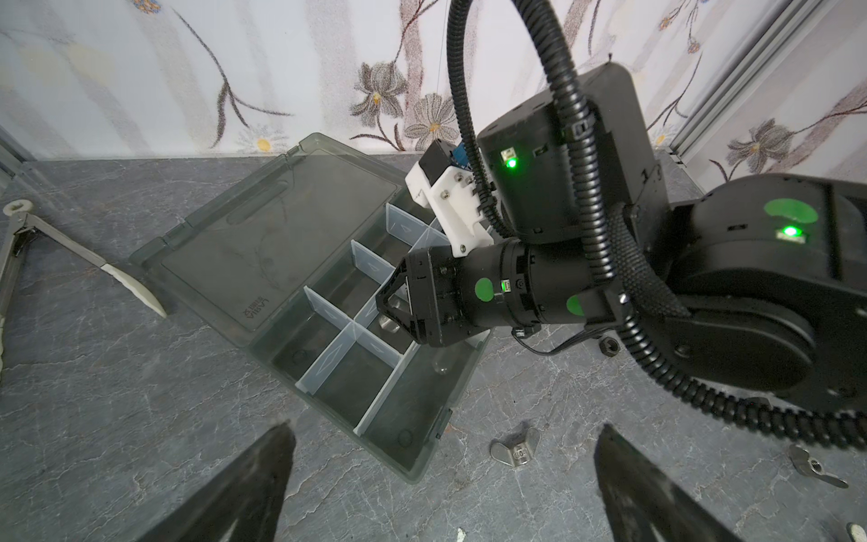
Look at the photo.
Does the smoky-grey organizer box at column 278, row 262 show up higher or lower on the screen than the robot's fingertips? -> higher
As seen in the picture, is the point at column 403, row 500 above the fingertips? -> no
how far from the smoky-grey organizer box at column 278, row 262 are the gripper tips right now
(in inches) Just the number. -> 14.2
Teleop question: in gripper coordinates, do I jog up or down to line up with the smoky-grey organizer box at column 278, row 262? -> down
